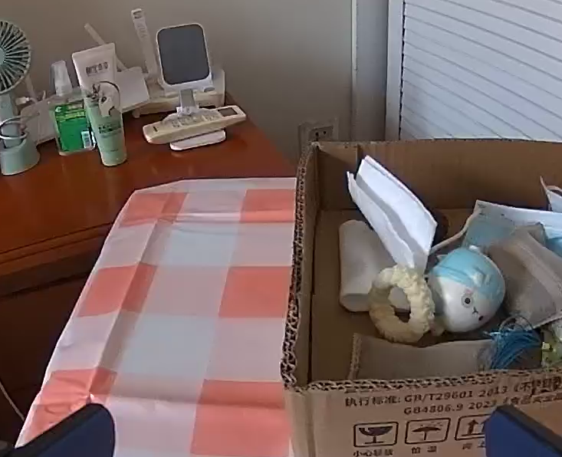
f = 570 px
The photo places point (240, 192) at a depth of 0.529 m.
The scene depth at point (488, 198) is 0.456 m.
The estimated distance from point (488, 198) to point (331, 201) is 0.132 m.
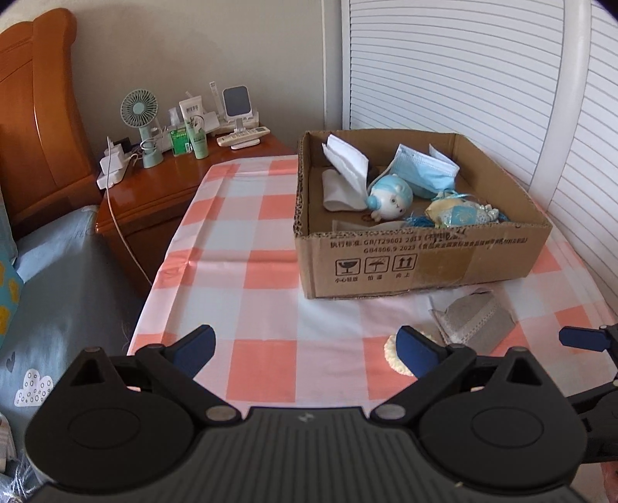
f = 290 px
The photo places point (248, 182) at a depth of 0.435 m.
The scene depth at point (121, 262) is 0.569 m.
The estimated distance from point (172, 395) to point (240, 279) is 0.229 m.
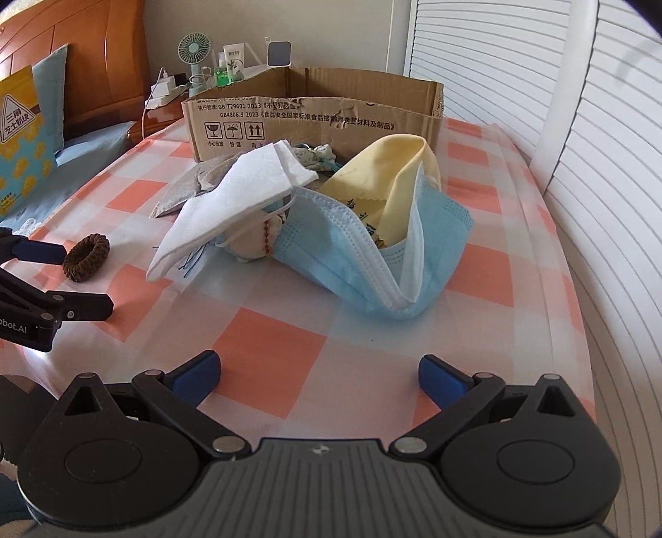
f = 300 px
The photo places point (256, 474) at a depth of 0.048 m.
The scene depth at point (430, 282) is 0.160 m.
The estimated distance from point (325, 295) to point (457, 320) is 0.084 m.
